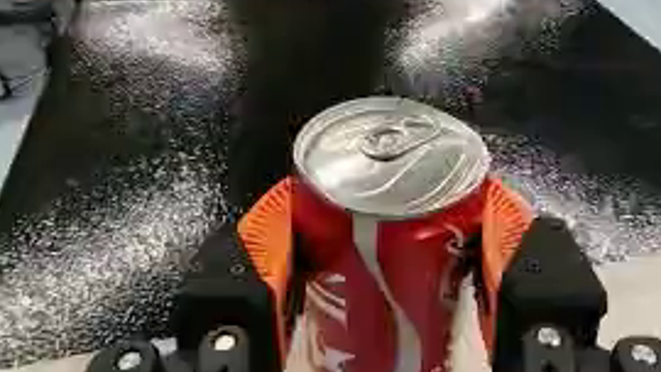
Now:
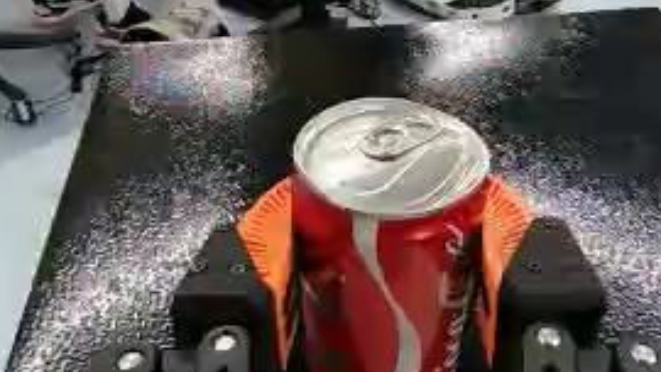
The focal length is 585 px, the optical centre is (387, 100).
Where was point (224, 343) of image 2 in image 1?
on the gripper
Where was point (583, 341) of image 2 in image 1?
on the gripper
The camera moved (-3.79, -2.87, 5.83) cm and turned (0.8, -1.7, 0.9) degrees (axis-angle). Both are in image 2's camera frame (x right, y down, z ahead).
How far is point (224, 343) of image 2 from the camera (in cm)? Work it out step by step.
Same point in image 1: it moves with the camera, so can't triangulate
Depth ~ 12.3 cm
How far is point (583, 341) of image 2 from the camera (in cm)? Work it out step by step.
Same point in image 1: it moves with the camera, so can't triangulate
Depth ~ 13.0 cm
